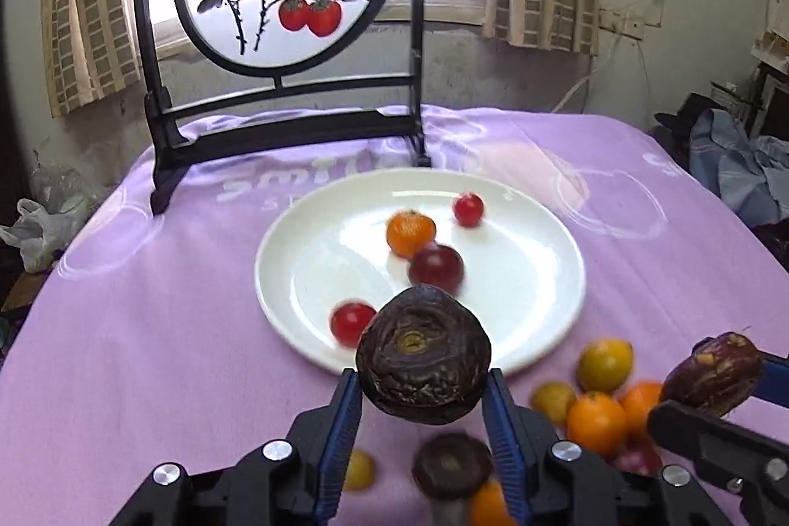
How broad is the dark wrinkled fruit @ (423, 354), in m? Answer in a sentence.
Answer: A gripper closing on the dark wrinkled fruit @ (423, 354) needs an opening of about 0.043 meters.
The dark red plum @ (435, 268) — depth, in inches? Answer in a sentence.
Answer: The dark red plum @ (435, 268) has a depth from the camera of 10.3 inches.
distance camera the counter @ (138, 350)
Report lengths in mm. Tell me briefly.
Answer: The counter @ (138, 350) appears at a camera distance of 235 millimeters.
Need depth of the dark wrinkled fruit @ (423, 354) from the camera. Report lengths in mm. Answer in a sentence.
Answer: The range from the camera to the dark wrinkled fruit @ (423, 354) is 114 millimeters.
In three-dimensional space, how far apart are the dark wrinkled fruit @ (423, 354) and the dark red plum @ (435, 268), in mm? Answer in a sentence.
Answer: A straight line from the dark wrinkled fruit @ (423, 354) to the dark red plum @ (435, 268) would be 151 millimeters long.
